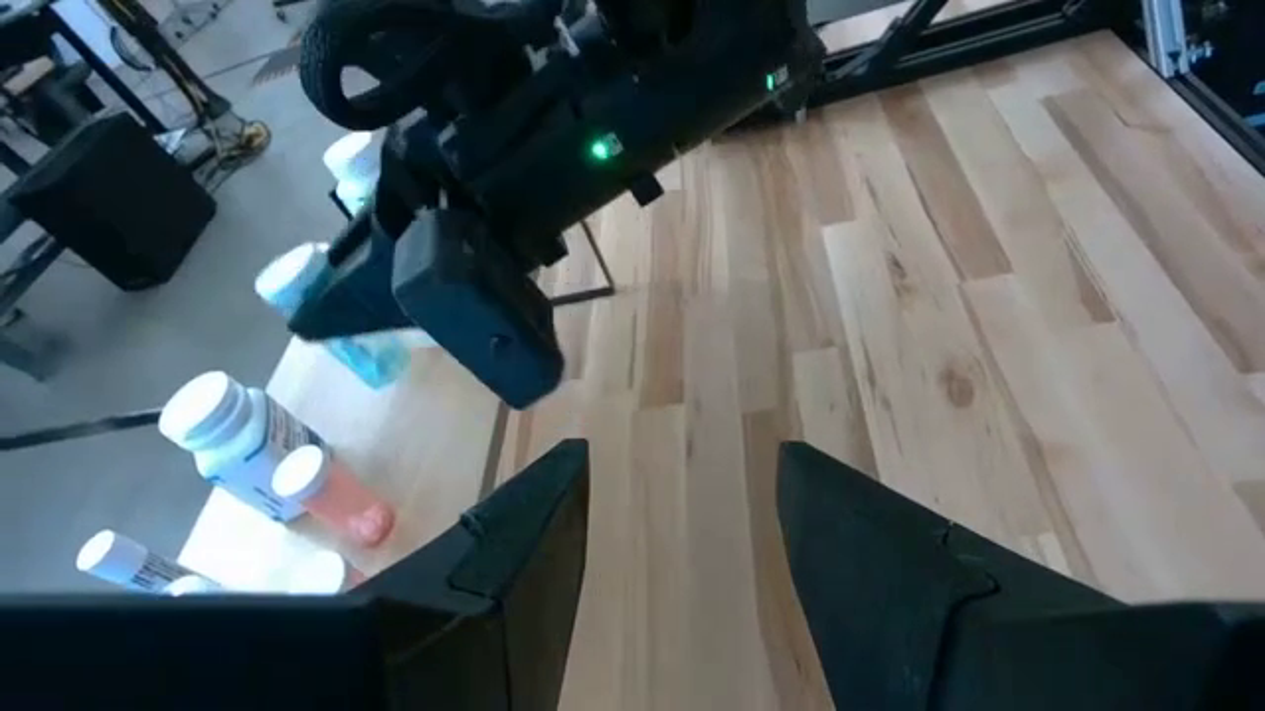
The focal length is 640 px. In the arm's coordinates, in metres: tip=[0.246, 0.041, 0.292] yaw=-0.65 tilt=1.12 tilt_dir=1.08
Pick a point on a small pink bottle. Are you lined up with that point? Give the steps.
Small pink bottle: pixel (313, 480)
Going straight down, the gripper lands: below the picture
Gap right in the picture: about -0.199 m
Gap up in the picture: about 0.097 m
Picture right, in the arm's axes = (cos(yaw), sin(yaw)) = (cos(-0.65), sin(-0.65)) = (0.796, -0.605)
Picture up, in the arm's axes = (-sin(yaw), cos(yaw)) = (0.605, 0.796)
Move = gap right * picture right + gap up * picture up = -0.199 * (0.796, -0.605) + 0.097 * (0.605, 0.796) = (-0.100, 0.198) m
Target = tip + move = (0.246, 0.041) + (-0.100, 0.198) = (0.146, 0.239) m
Distance to move = sqrt((-0.100)^2 + 0.198^2) = 0.222 m
Lined up (within 0.02 m)? 0.222 >= 0.02, so no
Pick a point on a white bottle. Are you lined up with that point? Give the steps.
White bottle: pixel (226, 423)
Going straight down, the gripper lands: below the picture
Gap right in the picture: about -0.253 m
Gap up in the picture: about 0.131 m
Picture right, in the arm's axes = (cos(yaw), sin(yaw)) = (cos(-0.65), sin(-0.65)) = (0.796, -0.605)
Picture up, in the arm's axes = (-sin(yaw), cos(yaw)) = (0.605, 0.796)
Move = gap right * picture right + gap up * picture up = -0.253 * (0.796, -0.605) + 0.131 * (0.605, 0.796) = (-0.122, 0.257) m
Target = tip + move = (0.246, 0.041) + (-0.122, 0.257) = (0.124, 0.298) m
Distance to move = sqrt((-0.122)^2 + 0.257^2) = 0.284 m
Lined up (within 0.02 m)? 0.284 >= 0.02, so no
